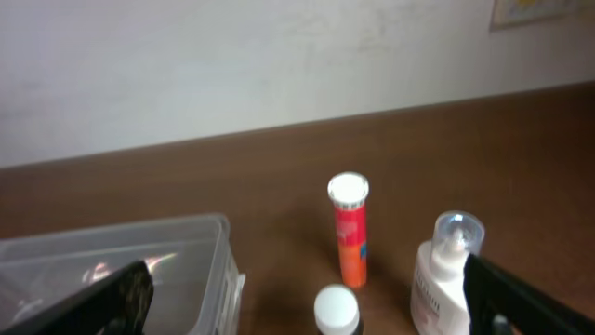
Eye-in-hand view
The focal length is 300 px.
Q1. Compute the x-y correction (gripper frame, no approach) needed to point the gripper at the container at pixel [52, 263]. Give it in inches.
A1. 11.0 in to the left, 6.8 in down.

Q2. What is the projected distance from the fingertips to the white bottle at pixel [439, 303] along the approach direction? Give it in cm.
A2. 8.8 cm.

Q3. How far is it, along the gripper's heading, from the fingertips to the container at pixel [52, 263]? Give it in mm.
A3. 192 mm.

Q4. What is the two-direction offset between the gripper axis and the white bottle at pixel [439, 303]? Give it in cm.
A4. 10.6 cm to the right, 11.2 cm down.

